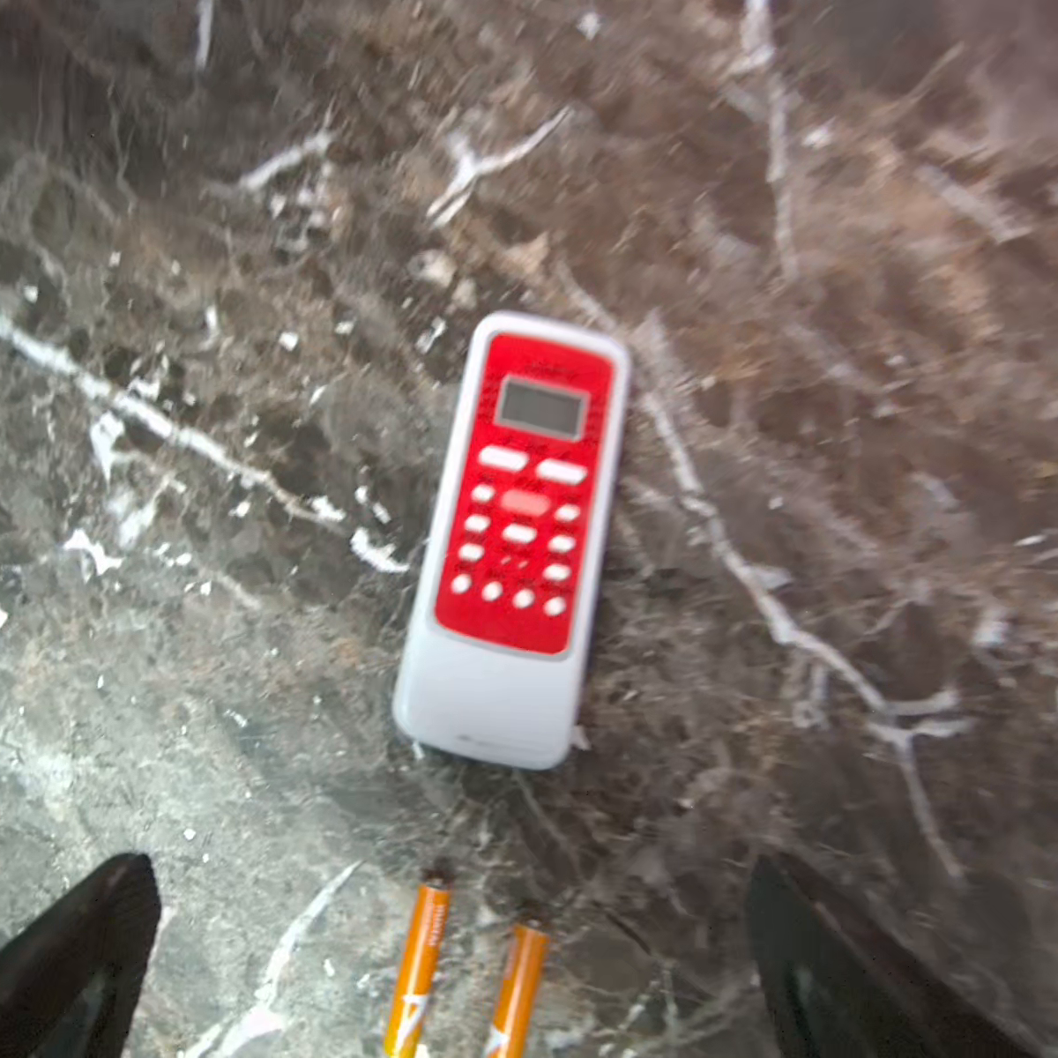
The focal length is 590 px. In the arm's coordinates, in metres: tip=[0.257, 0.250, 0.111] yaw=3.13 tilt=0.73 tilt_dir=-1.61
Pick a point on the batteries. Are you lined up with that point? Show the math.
Batteries: pixel (419, 972)
Spot straight below the gripper: (432, 806)
Offset right in the picture ≈ -0.005 m
Offset up in the picture ≈ -0.040 m
Picture right, in the arm's axes = (cos(yaw), sin(yaw)) = (cos(3.13), sin(3.13)) = (-1.000, 0.012)
Picture up, in the arm's axes = (-sin(yaw), cos(yaw)) = (-0.012, -1.000)
Move = offset right × picture right + offset up × picture up = -0.005 × (-1.000, 0.012) + (-0.040) × (-0.012, -1.000) = (0.005, 0.040) m
Goal = tip + move = (0.257, 0.250) + (0.005, 0.040) = (0.262, 0.290) m
Distance to move = √(0.005² + 0.040²) = 0.040 m
Lined up (within 0.02 m)? 0.040 ≥ 0.02, so no
